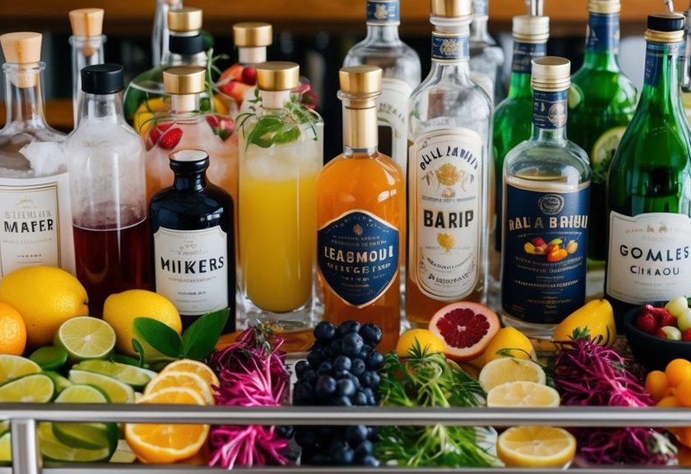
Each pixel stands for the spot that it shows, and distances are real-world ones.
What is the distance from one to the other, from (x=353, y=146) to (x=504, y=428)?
28cm

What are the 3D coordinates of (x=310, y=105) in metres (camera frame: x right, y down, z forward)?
(-0.04, -0.13, 1.14)

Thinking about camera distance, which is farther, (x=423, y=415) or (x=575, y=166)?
(x=575, y=166)

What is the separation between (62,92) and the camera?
1.98 meters

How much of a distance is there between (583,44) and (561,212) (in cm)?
131

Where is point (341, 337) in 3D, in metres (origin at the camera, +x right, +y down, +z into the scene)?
(0.00, 0.08, 0.93)

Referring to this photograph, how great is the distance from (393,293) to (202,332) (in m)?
0.18

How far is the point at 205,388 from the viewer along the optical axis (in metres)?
0.91

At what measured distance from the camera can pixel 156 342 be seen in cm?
97

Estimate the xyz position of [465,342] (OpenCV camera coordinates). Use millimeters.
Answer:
(109, 95, 1021)

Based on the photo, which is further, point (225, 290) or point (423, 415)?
point (225, 290)

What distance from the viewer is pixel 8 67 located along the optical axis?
1.01m

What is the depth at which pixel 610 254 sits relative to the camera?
1.04 m

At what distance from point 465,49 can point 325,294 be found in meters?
0.27

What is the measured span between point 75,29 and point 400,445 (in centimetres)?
57

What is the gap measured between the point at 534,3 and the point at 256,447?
0.53 meters

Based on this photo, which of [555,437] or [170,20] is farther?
[170,20]

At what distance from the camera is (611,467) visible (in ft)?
2.78

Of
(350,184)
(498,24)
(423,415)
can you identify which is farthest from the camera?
(498,24)

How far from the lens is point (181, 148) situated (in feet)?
3.53

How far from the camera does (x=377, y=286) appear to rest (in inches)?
40.2

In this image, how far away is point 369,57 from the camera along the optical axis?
1154 millimetres

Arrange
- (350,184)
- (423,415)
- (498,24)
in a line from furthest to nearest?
(498,24) → (350,184) → (423,415)
